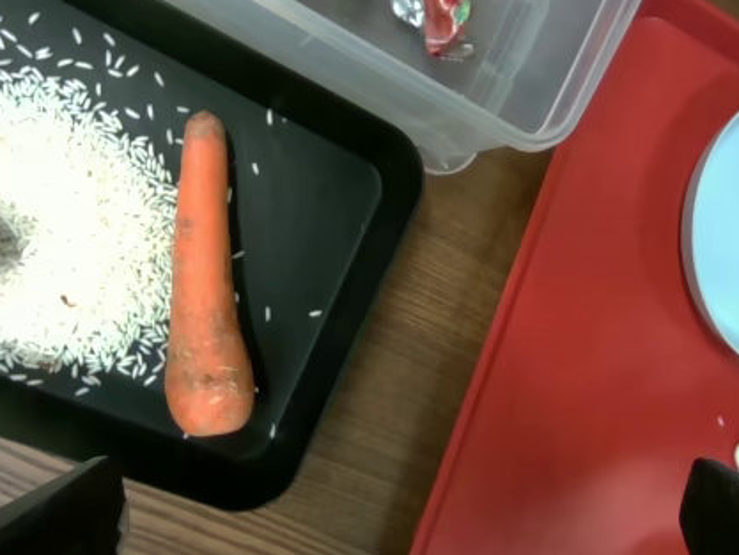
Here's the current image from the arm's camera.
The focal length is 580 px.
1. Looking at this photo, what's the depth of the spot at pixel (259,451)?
Roughly 294 mm
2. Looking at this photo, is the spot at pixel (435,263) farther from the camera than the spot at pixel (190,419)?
Yes
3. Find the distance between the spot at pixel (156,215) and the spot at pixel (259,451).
Roughly 126 mm
